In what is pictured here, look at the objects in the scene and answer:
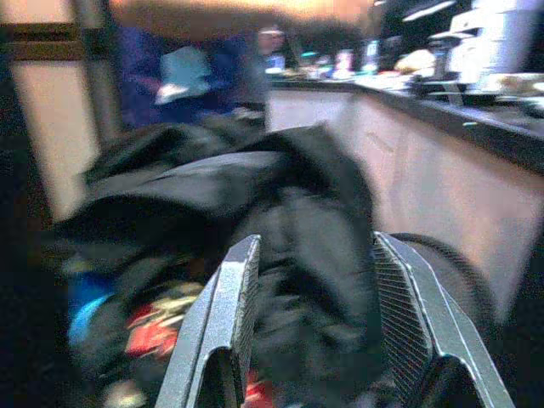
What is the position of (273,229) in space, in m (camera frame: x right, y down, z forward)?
(-0.003, 0.025, 0.348)

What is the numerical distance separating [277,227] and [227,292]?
27.0 cm

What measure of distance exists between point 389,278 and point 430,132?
934 millimetres

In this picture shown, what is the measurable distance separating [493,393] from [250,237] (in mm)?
66

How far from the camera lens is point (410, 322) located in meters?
0.08

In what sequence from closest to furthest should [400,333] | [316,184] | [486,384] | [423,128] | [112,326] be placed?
[486,384] → [400,333] → [112,326] → [316,184] → [423,128]

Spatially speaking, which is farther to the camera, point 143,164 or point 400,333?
point 143,164

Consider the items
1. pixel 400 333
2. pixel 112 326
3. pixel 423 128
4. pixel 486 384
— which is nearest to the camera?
pixel 486 384

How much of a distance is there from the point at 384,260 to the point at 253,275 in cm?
3.7

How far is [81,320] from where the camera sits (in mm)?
299

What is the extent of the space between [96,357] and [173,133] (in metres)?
0.23

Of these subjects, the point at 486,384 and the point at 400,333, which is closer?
the point at 486,384

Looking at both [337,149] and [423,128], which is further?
[423,128]

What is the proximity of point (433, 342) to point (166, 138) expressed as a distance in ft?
1.17

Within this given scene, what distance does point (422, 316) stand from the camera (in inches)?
2.86

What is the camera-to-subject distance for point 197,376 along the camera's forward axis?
0.06m

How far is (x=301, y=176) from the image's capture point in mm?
362

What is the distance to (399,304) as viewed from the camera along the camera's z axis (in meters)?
0.09

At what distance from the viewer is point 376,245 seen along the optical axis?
0.349 ft

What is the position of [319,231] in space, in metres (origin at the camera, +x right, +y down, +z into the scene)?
(0.041, 0.026, 0.331)

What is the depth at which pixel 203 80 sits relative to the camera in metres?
0.68

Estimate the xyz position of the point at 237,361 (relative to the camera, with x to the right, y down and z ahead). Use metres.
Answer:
(-0.008, 0.032, 0.071)

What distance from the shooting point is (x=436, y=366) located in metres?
0.07
